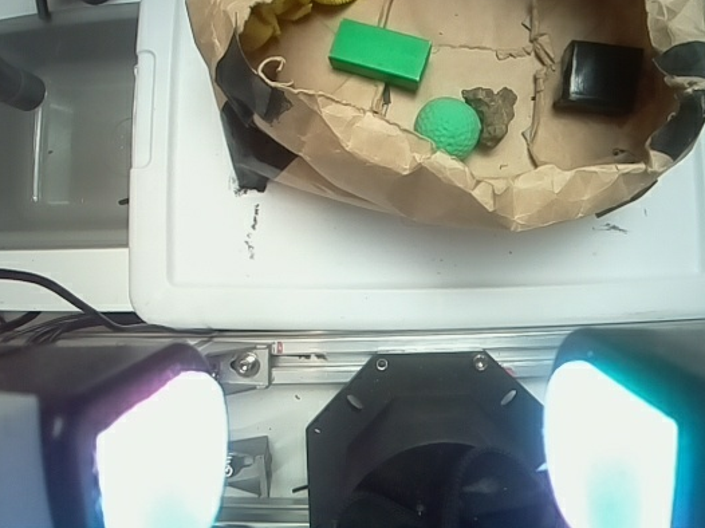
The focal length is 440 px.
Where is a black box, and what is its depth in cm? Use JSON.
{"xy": [599, 74], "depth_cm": 27.0}
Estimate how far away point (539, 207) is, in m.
0.19
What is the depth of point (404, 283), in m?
0.29
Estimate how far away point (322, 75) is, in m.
0.30
